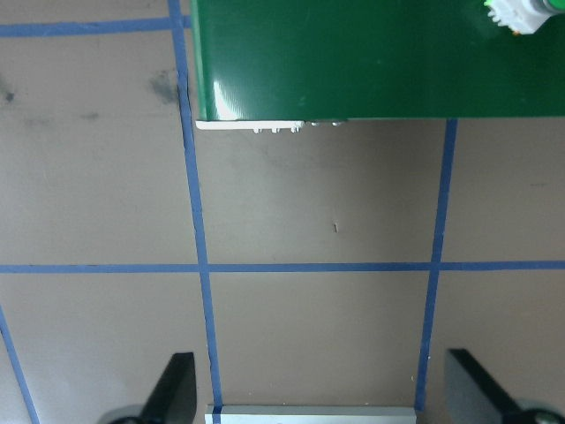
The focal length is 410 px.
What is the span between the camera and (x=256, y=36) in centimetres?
28.4

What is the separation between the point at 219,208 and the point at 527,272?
32.0cm

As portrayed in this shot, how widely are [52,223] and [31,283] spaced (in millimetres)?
81

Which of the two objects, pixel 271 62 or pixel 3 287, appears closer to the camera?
pixel 271 62

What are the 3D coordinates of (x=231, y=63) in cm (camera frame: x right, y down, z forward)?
(-4.0, -10.4, 29.0)

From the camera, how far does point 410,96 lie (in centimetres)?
29.1

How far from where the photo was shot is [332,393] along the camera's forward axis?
482 millimetres

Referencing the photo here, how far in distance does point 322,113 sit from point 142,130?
182 millimetres

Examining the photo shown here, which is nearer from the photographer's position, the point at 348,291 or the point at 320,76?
the point at 320,76

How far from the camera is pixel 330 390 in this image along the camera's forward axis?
18.91 inches

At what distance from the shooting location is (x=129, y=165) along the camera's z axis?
39.4cm

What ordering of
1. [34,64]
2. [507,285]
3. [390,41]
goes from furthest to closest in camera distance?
[507,285], [34,64], [390,41]

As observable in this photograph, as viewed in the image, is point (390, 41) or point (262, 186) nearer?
point (390, 41)

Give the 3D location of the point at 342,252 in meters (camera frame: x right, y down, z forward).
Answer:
(0.056, 0.043, 0.417)

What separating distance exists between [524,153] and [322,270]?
0.725ft

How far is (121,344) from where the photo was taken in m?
0.47

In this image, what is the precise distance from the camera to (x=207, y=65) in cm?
29.1

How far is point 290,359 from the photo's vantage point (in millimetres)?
466

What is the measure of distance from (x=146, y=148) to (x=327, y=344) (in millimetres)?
285

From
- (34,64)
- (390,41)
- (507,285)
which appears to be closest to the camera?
(390,41)

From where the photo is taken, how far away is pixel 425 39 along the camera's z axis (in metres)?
0.28

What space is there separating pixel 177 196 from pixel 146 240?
61mm

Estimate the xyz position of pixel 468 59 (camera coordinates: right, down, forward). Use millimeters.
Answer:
(126, -104, 283)
